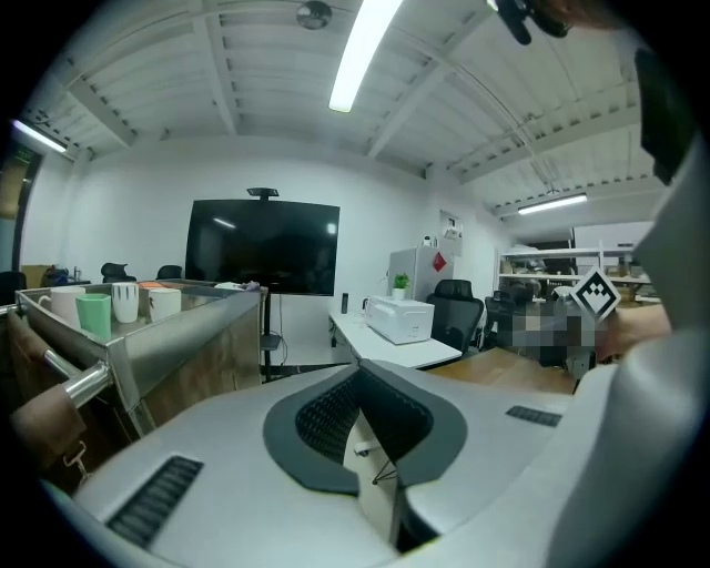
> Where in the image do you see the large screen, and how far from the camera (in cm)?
(x=263, y=246), 112 centimetres
